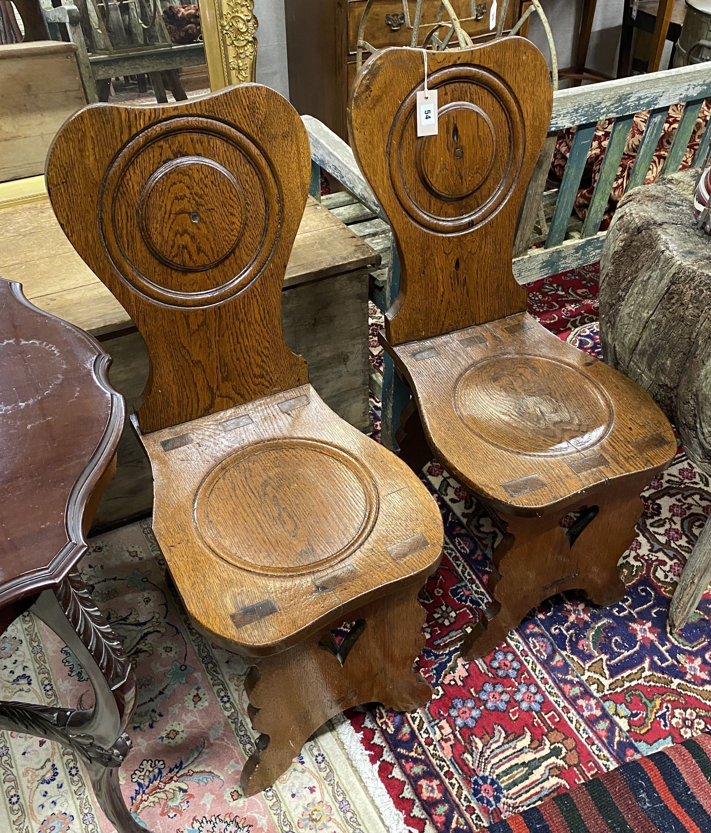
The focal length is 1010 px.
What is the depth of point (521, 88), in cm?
157.4
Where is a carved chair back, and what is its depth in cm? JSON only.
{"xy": [191, 236], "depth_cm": 144.0}
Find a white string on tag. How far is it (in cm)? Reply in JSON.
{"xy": [427, 107], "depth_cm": 150.9}
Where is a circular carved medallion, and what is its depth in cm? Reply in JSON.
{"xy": [190, 211], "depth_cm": 142.5}
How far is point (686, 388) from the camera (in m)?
1.64
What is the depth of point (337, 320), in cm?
190.4
